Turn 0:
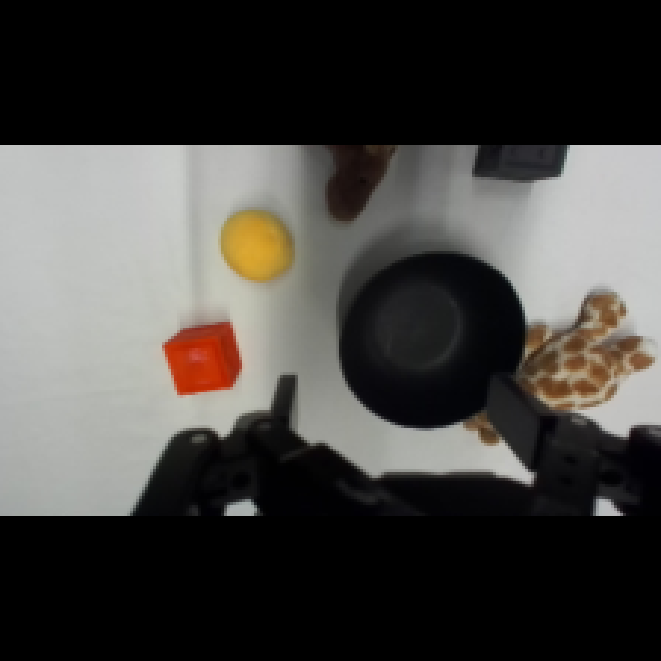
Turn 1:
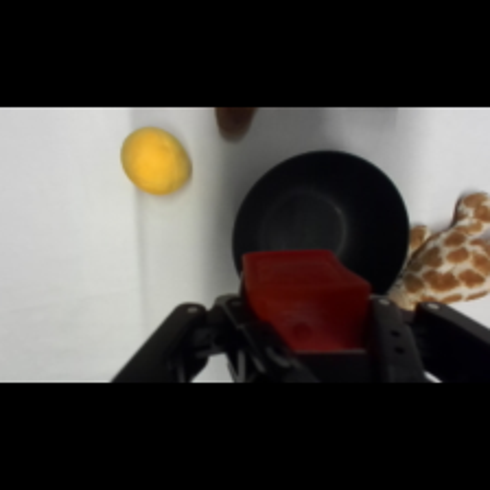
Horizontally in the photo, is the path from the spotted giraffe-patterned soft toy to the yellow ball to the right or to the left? left
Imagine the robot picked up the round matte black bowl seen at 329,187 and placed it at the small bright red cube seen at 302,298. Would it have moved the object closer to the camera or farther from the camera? closer
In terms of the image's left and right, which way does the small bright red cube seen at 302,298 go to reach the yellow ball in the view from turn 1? left
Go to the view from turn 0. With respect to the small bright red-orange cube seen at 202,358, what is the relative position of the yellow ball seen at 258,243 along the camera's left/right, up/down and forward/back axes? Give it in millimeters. right: 61 millimetres, up: 103 millimetres, back: 34 millimetres
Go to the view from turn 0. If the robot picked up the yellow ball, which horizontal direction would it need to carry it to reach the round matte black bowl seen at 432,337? right
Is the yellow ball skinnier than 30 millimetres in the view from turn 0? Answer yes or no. no
